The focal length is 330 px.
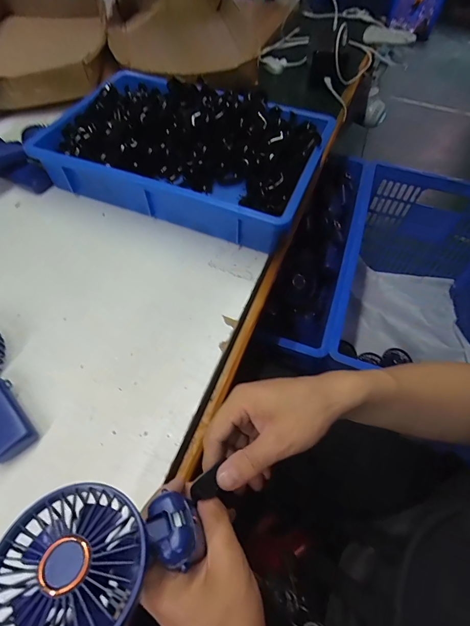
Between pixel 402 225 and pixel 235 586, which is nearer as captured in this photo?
pixel 235 586

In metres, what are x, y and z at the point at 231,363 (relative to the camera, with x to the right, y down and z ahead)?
(-0.005, 0.066, 0.431)

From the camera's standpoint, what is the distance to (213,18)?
1.012 meters

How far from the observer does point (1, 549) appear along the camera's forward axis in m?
0.191

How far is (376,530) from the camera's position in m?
0.393

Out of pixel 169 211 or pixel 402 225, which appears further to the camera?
pixel 402 225

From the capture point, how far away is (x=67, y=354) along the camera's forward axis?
0.414 m

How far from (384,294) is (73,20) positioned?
1331 millimetres

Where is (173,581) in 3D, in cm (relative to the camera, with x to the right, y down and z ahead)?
(-4.0, 17.5, 21.6)

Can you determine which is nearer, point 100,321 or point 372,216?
point 100,321

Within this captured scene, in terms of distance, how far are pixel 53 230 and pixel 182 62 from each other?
2.198ft

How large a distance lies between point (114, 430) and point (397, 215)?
1.082 m

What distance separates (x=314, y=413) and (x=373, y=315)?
931 millimetres

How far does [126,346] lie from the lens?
422 millimetres

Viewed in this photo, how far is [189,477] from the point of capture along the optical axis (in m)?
0.360

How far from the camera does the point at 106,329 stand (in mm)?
438

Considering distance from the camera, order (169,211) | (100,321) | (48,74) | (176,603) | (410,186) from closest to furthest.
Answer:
(176,603) → (100,321) → (169,211) → (48,74) → (410,186)

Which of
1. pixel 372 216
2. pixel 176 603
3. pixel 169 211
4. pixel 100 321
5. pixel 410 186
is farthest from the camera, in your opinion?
pixel 372 216

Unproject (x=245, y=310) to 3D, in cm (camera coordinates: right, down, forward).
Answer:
(1.5, -0.3, 46.0)

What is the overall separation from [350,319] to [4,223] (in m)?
0.960

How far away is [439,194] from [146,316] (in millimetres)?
997

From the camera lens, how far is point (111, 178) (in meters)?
0.505

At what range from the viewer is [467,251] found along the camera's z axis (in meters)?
1.168
